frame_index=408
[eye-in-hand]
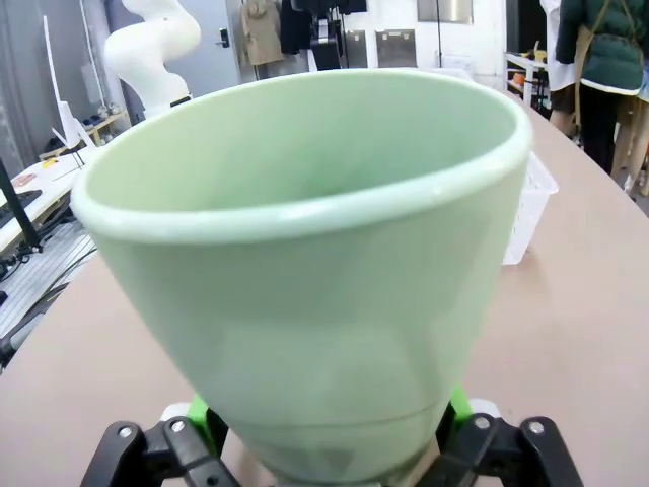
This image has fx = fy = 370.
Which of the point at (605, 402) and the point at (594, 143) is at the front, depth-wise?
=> The point at (605, 402).
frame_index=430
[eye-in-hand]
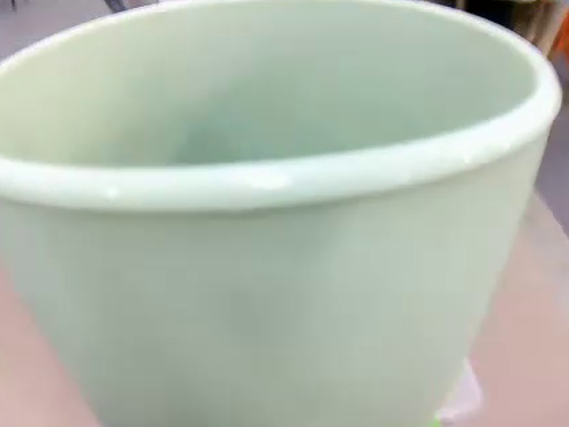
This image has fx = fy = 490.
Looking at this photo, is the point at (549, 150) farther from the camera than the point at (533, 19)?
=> Yes.
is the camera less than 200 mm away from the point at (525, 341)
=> No.
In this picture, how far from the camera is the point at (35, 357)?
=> 373 mm.
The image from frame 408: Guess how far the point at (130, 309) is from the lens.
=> 267 mm.
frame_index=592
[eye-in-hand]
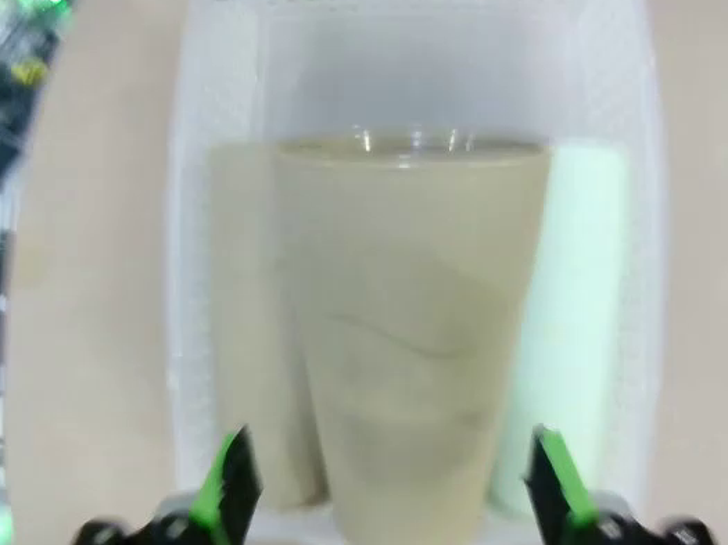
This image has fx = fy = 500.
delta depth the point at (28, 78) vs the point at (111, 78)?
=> 159 mm.
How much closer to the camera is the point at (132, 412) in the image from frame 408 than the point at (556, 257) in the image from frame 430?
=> 1455 mm.
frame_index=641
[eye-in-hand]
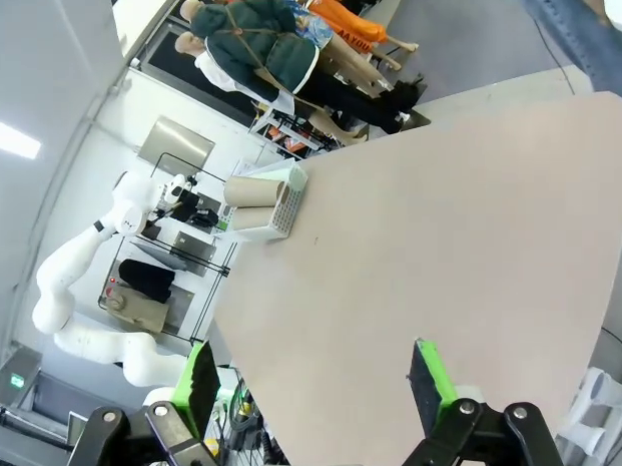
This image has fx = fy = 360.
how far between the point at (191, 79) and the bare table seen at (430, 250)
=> 4606 mm.
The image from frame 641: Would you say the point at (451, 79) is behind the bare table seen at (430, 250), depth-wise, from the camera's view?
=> Yes.
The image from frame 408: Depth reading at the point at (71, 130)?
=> 730 mm.
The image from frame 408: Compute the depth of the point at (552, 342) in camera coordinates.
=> 198 mm.
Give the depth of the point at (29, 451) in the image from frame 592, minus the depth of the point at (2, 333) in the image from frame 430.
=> -85 mm.
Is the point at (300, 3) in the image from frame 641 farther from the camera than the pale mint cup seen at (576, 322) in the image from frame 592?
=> Yes.
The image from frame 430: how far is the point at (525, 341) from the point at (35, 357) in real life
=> 447 mm.
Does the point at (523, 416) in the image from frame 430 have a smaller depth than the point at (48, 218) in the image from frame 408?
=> Yes.
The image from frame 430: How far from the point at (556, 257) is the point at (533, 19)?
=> 1049 mm.
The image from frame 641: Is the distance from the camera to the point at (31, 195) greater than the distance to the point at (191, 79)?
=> No.
